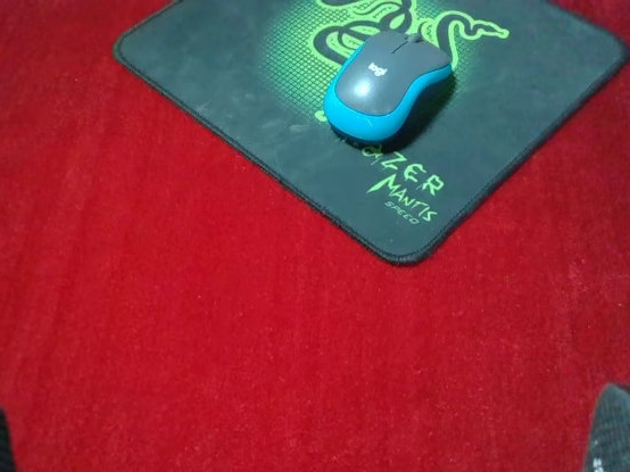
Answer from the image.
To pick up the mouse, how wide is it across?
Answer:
about 0.052 metres
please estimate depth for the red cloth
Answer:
about 0.370 metres
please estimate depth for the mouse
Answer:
about 0.420 metres
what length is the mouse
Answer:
about 0.083 metres
